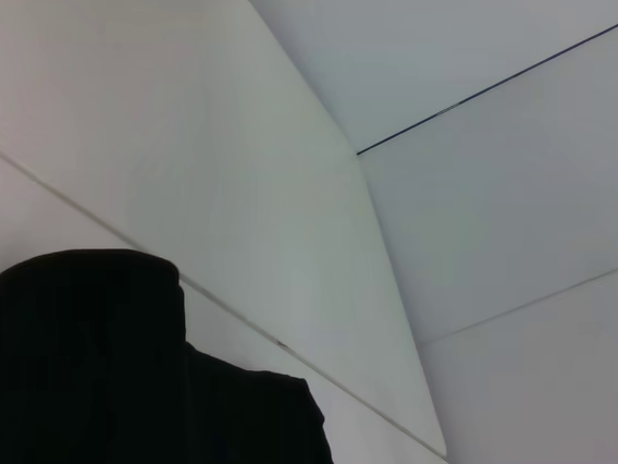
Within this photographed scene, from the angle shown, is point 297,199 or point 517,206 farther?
point 517,206

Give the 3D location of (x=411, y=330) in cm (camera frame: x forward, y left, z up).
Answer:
(103.3, -16.0, -15.4)

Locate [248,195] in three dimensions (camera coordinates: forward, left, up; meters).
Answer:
(0.618, 0.056, 0.034)

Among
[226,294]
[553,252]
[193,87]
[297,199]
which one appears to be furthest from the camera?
[553,252]

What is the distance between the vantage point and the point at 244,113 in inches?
28.03

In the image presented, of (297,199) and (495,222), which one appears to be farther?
(495,222)

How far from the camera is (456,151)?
1.121 metres

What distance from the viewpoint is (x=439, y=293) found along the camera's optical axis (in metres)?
1.037

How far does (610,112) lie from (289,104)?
0.500 metres

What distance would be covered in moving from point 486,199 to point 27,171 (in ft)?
2.746

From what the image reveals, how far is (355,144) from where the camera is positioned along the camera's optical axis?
119.4 cm

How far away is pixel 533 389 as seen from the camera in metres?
0.911

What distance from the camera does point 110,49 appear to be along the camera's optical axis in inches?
19.19

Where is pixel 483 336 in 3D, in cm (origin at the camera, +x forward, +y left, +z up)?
(97.5, -25.6, -15.3)

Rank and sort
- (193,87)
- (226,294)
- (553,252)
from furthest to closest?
(553,252)
(193,87)
(226,294)

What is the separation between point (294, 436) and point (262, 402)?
1.65 inches

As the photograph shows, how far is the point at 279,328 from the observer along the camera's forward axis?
55.0cm

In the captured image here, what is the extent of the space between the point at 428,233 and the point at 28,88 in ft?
2.628

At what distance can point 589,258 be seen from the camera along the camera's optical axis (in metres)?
0.950

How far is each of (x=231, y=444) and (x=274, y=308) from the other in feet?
0.559

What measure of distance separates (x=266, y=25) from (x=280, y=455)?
69.9 centimetres

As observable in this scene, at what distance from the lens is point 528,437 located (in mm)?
886

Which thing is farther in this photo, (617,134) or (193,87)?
(617,134)
